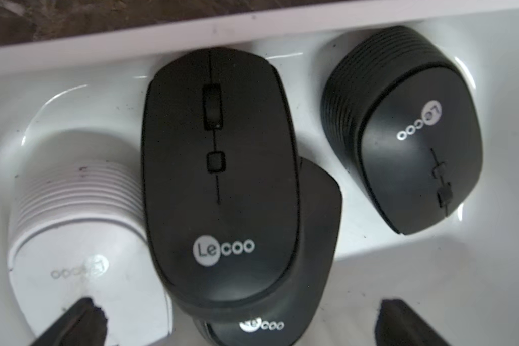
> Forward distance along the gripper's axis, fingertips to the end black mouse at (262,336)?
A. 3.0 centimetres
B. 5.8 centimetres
A.
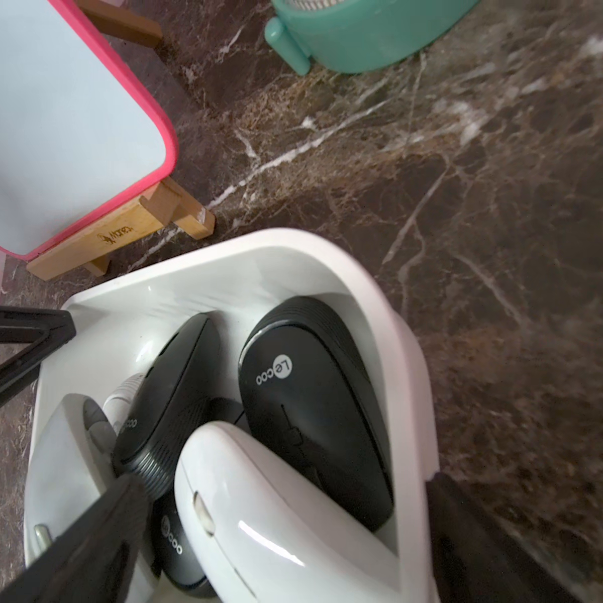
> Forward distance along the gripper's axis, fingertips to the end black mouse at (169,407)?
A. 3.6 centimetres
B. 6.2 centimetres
B.
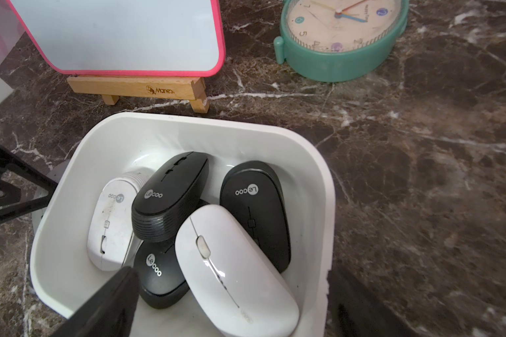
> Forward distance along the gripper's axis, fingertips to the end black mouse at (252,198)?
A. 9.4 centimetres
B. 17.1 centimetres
A.
